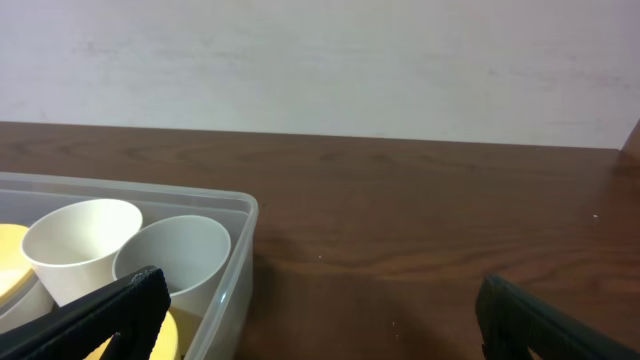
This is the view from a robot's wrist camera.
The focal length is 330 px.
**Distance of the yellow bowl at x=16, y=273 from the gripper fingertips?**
I estimate 25.1cm.

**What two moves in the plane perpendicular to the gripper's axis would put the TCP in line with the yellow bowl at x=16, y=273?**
You'd move 21.2cm to the left and 8.4cm down.

